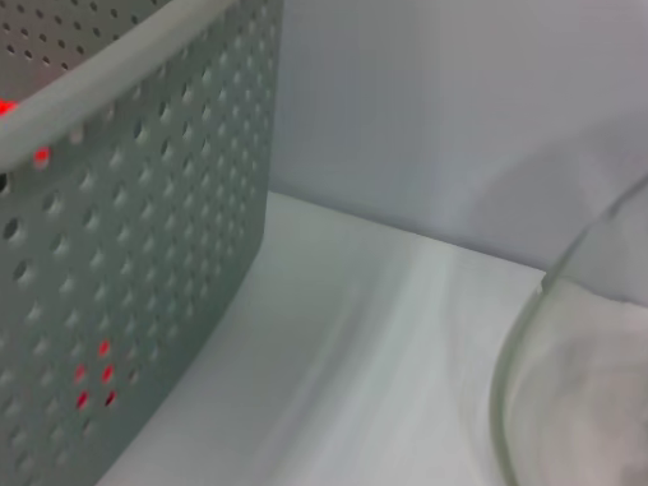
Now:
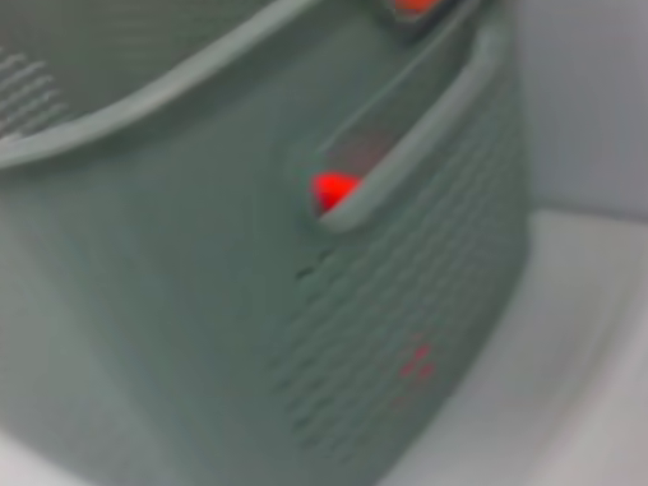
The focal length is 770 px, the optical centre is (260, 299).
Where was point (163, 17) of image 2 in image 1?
out of view
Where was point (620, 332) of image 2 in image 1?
[363, 359]
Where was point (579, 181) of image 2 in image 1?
[328, 170]
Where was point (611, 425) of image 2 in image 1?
[349, 483]
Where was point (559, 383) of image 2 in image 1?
[290, 421]
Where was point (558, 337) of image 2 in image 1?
[292, 359]
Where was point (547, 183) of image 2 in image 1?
[292, 166]
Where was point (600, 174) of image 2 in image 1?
[352, 164]
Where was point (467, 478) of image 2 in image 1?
out of view
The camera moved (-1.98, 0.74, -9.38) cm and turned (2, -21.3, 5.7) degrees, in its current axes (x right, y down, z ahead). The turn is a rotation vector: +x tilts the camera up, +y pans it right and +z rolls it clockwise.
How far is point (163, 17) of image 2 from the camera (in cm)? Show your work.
Match in image 1: out of view, so can't triangulate
Depth by eye ≈ 48.2 cm
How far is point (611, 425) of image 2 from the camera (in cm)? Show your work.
Match in image 1: (349, 483)
Lens distortion: small
Corrected for the turn = (349, 483) rotated by (-2, 21.3, -5.7) degrees = (693, 511)
Disparity in y = 511 - 425 = 86 px
Pixels from centre = 511 - 299 = 212 px
Depth = (focal length * move down - pixels from centre * move ahead) / disparity = (770 * 0.74 - 212 * (-9.38)) / 86 = (569.8 - (-1988.56)) / 86 = 2558.36 / 86 = 29.7 cm
